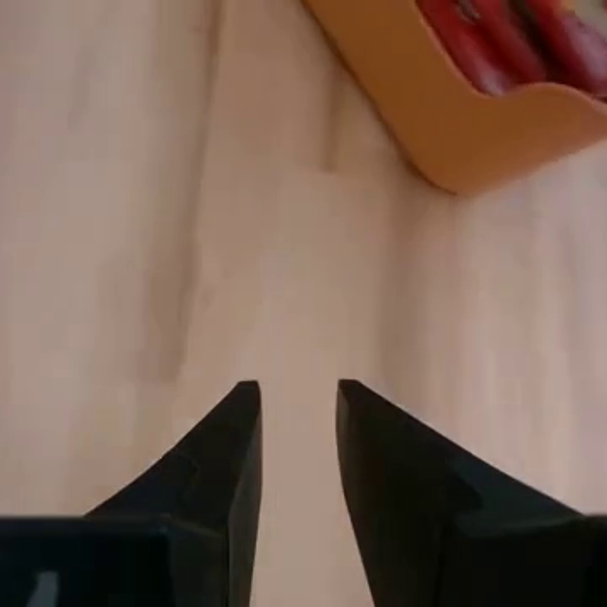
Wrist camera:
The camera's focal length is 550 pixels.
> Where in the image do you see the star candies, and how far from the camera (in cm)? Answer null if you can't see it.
null
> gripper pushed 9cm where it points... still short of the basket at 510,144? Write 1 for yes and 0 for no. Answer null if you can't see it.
1
